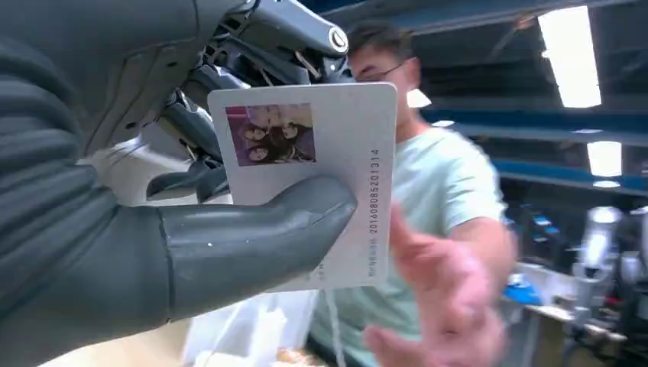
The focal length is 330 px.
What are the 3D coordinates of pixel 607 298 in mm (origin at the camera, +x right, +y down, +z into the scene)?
(1337, 546, 1555)

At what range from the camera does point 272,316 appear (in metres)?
0.406

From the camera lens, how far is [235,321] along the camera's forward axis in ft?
1.355

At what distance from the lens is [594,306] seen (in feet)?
5.184

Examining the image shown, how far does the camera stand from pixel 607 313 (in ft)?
5.060

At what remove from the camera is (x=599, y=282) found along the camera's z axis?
1554mm

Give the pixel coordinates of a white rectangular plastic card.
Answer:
(321, 164)

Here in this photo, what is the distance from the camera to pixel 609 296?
1549 millimetres

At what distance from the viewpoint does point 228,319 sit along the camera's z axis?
41.0 centimetres

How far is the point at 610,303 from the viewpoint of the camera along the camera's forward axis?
1.539 meters

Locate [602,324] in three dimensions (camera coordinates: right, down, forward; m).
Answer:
(1.305, 0.668, 1.548)
